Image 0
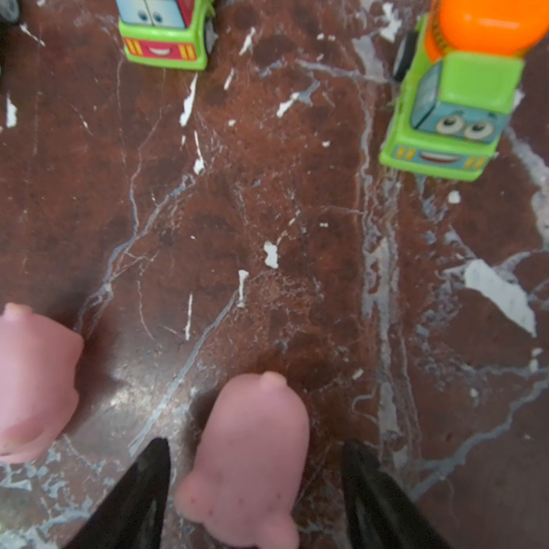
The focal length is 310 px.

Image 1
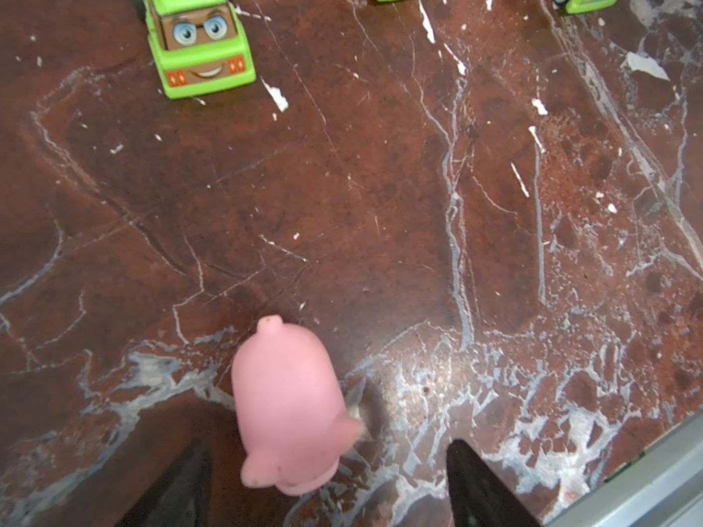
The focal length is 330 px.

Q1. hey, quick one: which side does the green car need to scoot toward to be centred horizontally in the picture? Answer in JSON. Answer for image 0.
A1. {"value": "left"}

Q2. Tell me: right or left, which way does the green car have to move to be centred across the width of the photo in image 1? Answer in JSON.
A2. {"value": "right"}

